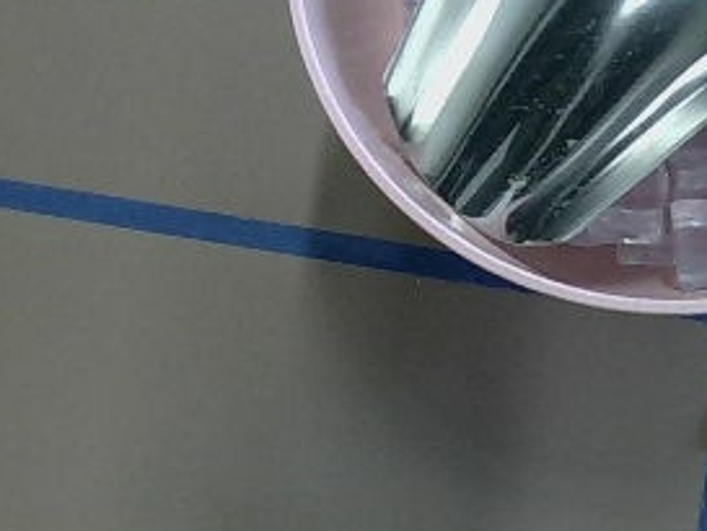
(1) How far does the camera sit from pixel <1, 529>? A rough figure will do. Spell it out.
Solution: four hundred eight millimetres
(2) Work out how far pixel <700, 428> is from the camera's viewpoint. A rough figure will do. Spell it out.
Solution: three hundred seventy-four millimetres
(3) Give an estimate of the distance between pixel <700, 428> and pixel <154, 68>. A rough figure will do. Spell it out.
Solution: two hundred twenty-one millimetres
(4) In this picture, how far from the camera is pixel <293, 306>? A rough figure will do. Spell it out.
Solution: four hundred four millimetres
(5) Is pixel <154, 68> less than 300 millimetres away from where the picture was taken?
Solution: no
